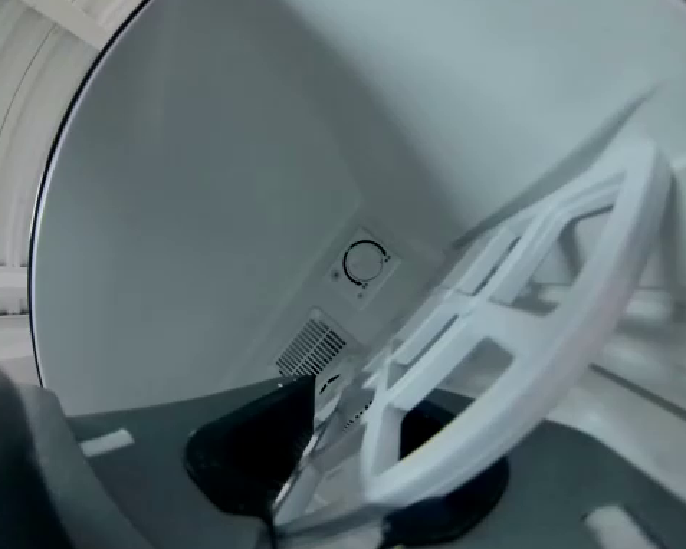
Camera distance of point (x=439, y=262)? 18.5 cm
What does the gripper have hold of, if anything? It seems to be holding a white slotted rack between its black fingers.
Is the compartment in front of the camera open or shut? Open
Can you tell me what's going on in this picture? A gripper with black fingers is holding a white slotted rack in front of a pale, smooth-walled compartment with a round dial and a slotted vent on its far wall.
Could you check which is nearer to the camera, point (x=386, y=263) or point (x=261, y=372)? Point (x=386, y=263)
Looking at this photo, what's the depth of the vent at (x=312, y=344)? 22.8 cm
what depth is the round dial at (x=364, y=262) at 20.9 cm
